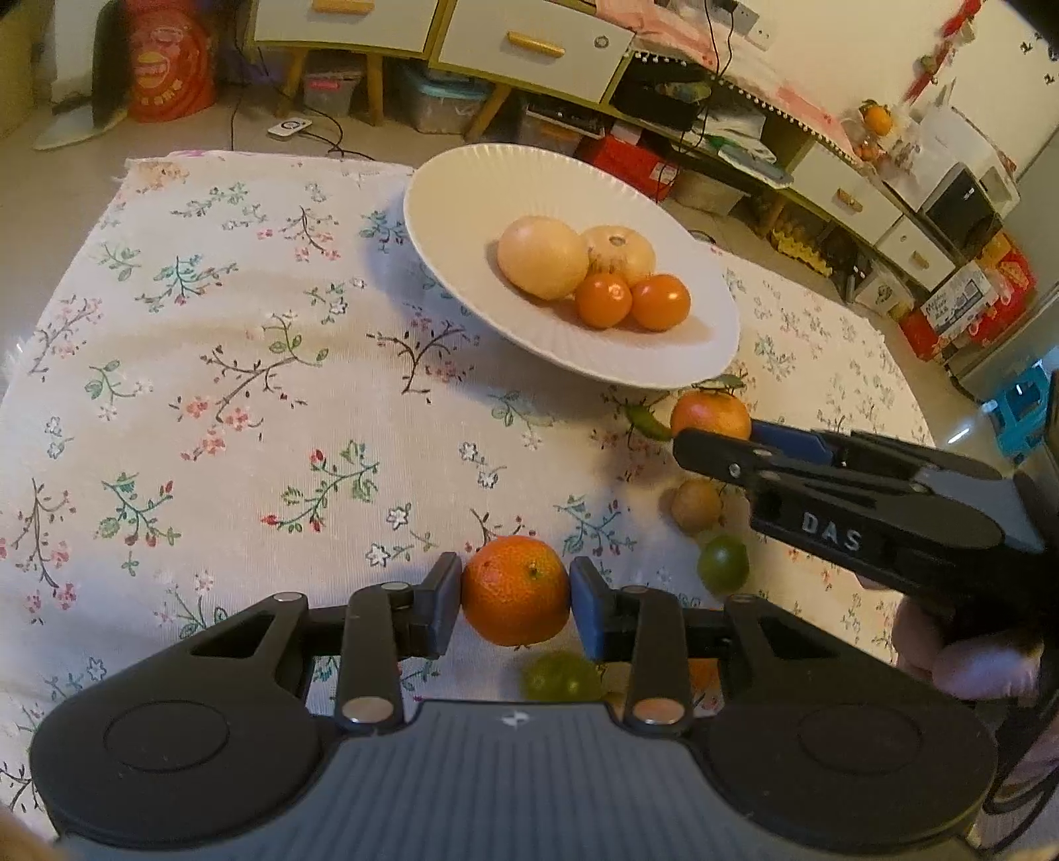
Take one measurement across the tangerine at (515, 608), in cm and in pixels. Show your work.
Real span: about 3.4 cm
Opposite edges: (515, 536), (515, 648)
Span in the image = 648 - 536 = 112 px
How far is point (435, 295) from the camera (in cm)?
24.7
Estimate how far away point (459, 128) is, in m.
0.94
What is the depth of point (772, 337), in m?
0.35
